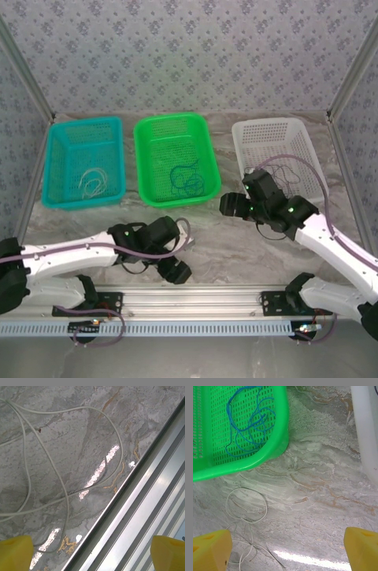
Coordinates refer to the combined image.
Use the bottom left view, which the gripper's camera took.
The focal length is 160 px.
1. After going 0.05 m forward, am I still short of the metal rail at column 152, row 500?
Yes
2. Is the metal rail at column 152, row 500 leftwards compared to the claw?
No
